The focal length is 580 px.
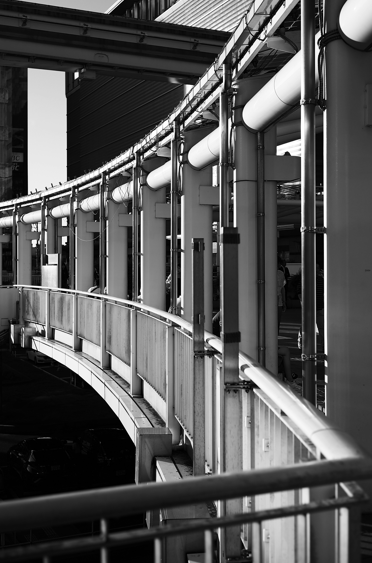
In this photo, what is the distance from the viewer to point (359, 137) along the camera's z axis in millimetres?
4097

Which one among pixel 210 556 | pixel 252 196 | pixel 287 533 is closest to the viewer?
pixel 210 556

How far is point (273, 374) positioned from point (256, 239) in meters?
4.35

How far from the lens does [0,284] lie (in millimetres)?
21183

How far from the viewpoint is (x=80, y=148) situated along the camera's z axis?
149 ft

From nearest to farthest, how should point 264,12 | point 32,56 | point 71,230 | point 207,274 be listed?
point 264,12
point 207,274
point 32,56
point 71,230

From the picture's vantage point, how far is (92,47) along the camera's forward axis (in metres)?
12.5

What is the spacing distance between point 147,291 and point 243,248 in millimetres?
5462

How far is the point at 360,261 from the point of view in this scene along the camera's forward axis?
13.6ft

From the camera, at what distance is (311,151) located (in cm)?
431

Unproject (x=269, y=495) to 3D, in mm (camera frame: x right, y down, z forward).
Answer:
(400, 1028, 2830)

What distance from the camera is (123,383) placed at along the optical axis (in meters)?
8.84

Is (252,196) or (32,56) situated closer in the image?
(252,196)

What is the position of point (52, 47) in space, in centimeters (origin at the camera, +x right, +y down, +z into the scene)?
(-284, -499, 1208)

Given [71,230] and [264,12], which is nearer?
[264,12]

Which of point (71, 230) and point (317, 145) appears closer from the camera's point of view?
point (317, 145)

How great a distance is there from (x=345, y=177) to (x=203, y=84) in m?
3.81

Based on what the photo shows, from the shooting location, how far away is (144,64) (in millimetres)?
13218

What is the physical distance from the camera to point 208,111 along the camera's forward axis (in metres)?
8.15

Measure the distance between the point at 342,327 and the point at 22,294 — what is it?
45.7 feet

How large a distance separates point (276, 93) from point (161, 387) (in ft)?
10.7

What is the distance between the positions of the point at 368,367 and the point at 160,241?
27.7 ft

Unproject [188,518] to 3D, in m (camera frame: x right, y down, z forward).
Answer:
(0.02, 1.59, 3.93)
